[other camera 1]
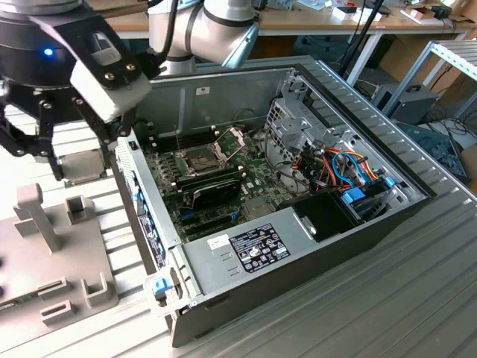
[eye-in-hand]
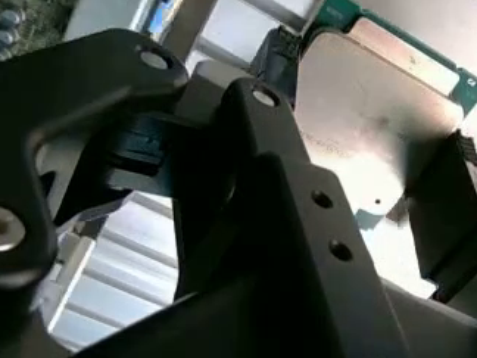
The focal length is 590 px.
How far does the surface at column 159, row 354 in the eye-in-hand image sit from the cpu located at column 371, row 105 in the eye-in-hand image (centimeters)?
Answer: 9.7 cm
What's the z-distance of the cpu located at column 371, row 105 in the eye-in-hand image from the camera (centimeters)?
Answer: 14.5 cm
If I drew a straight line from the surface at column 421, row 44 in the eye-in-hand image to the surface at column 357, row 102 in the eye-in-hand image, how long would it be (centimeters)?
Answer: 2.1 cm
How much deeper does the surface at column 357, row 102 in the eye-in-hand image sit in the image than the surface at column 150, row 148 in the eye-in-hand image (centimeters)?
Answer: 3.5 cm
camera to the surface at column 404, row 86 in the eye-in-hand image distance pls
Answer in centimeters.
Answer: 14.2 cm
